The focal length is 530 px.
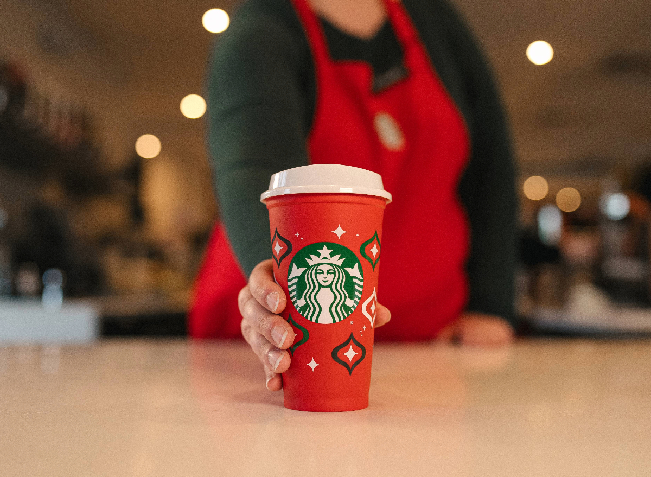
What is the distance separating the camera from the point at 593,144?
8.01m

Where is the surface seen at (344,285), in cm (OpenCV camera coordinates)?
(1, 4, 42)

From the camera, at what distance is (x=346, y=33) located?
2.89 ft

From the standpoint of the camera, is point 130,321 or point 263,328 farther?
point 130,321

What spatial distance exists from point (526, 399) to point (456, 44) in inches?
30.4

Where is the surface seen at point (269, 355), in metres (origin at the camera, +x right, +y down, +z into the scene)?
(-0.05, 0.10, 0.44)

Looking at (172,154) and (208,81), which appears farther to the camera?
(172,154)

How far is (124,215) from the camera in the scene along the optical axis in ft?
14.9

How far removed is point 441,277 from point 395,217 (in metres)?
0.15

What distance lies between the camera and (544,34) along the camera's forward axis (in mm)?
4109

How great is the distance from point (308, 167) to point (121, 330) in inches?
88.1

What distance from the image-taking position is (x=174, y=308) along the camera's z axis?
123 inches

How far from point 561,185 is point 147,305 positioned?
10.4m

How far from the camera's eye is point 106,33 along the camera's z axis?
3.77 meters

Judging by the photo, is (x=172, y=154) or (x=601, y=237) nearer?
(x=601, y=237)

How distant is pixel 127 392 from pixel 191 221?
6.58 m

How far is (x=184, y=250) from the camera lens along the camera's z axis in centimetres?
606

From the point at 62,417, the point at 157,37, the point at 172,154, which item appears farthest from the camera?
the point at 172,154

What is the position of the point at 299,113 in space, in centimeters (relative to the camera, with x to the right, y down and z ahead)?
(-4, -17, 74)

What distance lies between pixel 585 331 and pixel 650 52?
3.70 m

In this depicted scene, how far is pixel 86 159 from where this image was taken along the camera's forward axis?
3.29 m

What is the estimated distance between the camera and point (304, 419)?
416 mm

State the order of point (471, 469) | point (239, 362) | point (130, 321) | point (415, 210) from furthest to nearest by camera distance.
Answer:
point (130, 321), point (415, 210), point (239, 362), point (471, 469)
